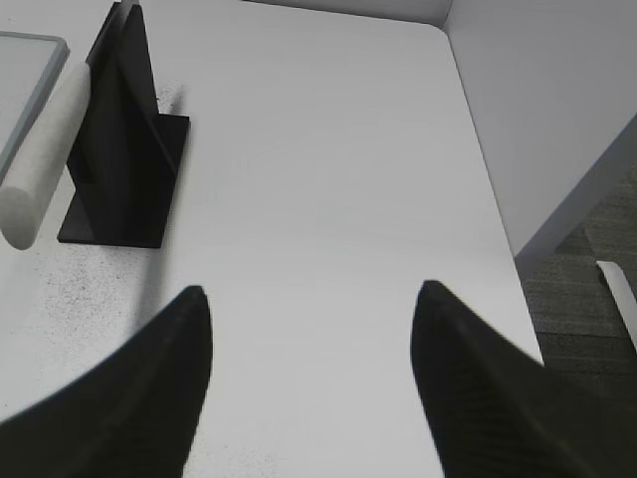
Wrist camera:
### Which way, and how far, should the hand shift sideways to be centered on the black stand located at 124,158? Use inches. Positive means right.
-5.7

### How far is the black stand located at 124,158 in front of your fingers, counting only the direction they point? Use inches.
10.8

